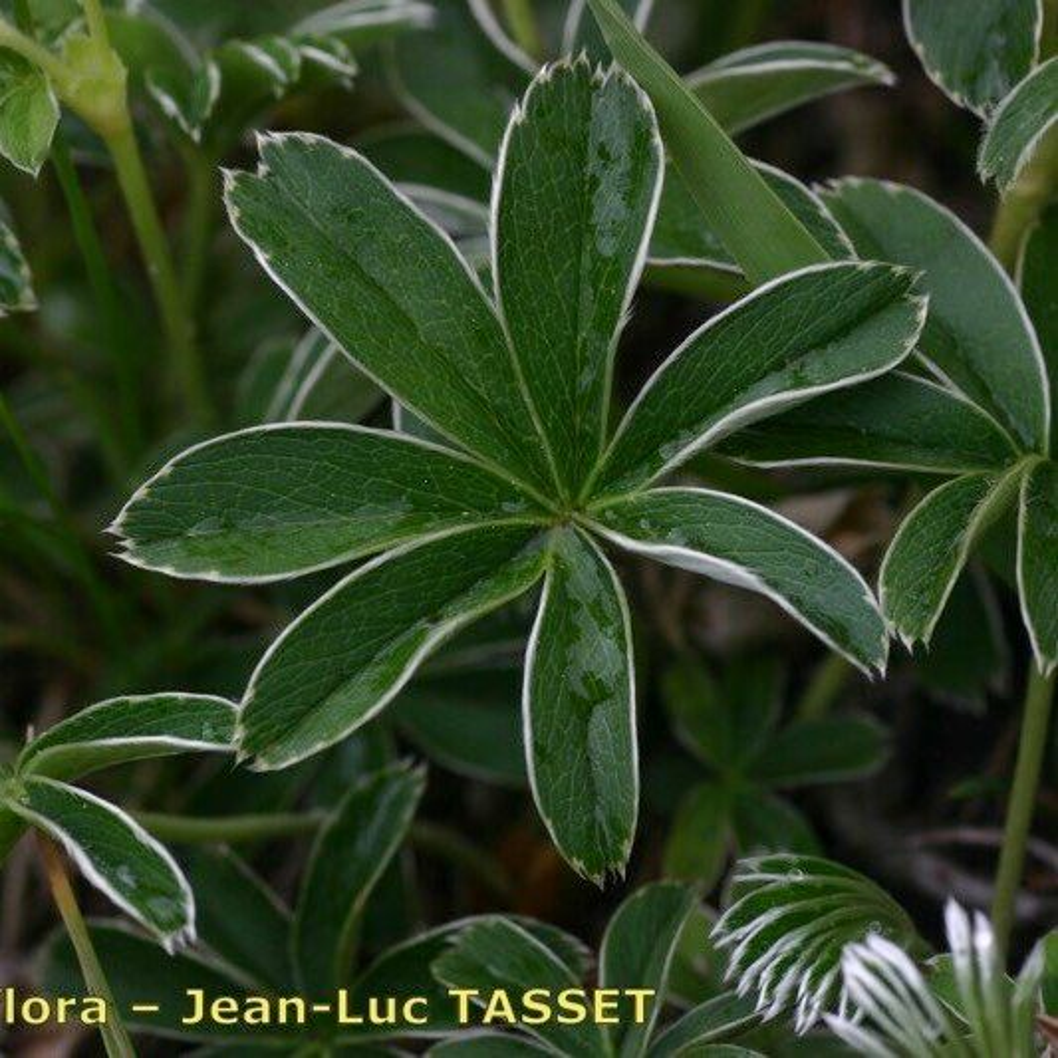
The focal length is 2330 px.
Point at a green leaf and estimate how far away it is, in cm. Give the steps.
Position in the image: (572, 243)
Edge pixels: (564, 489), (584, 60)
Size in pixels = √((584 - 564)² + (489 - 60)²) = 429 px
True size ≈ 2.5 cm
Distance from the camera = focal length × true size / size in pixels = 2330 × 2.5 / 429 = 13.6 cm
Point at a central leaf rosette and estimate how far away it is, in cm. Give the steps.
Position in the image: (509, 447)
Edge pixels: (241, 745), (842, 263)
Size in pixels = √((842 - 241)² + (745 - 263)²) = 770 px
True size ≈ 4.4 cm
Distance from the camera = focal length × true size / size in pixels = 2330 × 4.4 / 770 = 13.3 cm
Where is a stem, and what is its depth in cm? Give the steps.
Position in the image: (159, 266)
Edge pixels: (120, 128), (203, 417)
Size in pixels = √((203 - 120)² + (417 - 128)²) = 301 px
True size ≈ 2.1 cm
Distance from the camera = focal length × true size / size in pixels = 2330 × 2.1 / 301 = 16.3 cm
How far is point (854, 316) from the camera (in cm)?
13.3
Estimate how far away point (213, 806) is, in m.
0.171
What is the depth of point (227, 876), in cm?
16.2
